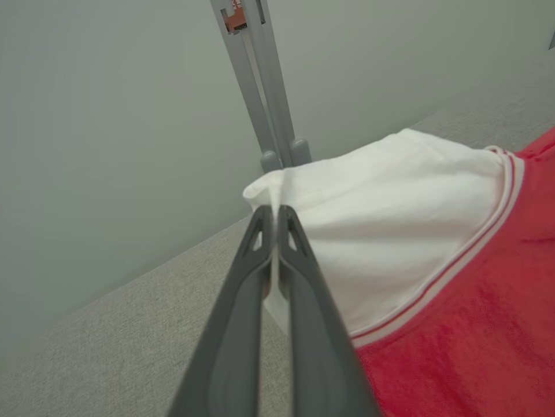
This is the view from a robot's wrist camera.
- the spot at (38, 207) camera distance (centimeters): 44.3
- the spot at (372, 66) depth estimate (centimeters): 54.5
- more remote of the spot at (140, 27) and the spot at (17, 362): spot at (140, 27)
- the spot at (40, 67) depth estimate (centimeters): 34.0
